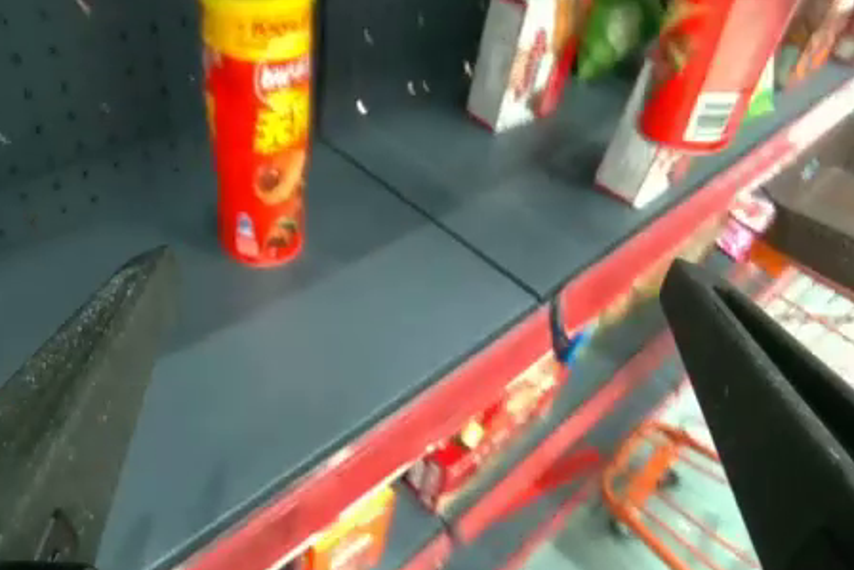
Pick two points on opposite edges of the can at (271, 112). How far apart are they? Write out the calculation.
Actual span ≈ 7.0 cm
Edge pixels: (206, 112), (311, 112)
Span in pixels = 311 - 206 = 105 px
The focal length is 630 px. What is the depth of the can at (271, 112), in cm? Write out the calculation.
Distance = focal length * actual span / span in pixels = 630 * 7.0 / 105 = 42.0 cm
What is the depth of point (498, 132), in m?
0.688
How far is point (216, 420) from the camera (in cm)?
39.3
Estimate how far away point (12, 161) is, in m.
0.445
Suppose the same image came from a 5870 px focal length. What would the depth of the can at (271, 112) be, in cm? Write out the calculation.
Distance = focal length * actual span / span in pixels = 5870 * 7.0 / 105 = 391.3 cm
